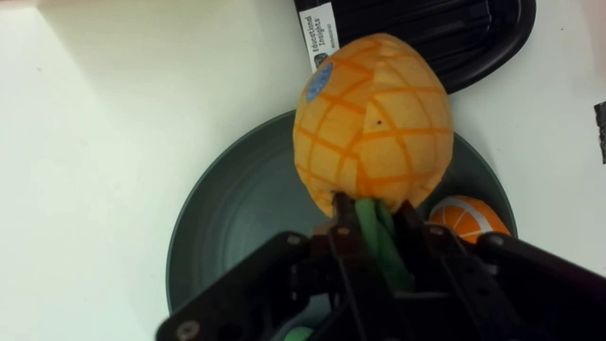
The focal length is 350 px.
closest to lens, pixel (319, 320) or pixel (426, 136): Pixel (426, 136)
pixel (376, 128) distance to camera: 14 centimeters
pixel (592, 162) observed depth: 28 centimeters
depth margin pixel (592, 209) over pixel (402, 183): 14 centimeters
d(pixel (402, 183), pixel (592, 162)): 23 centimeters
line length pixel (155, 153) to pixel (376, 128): 18 centimeters
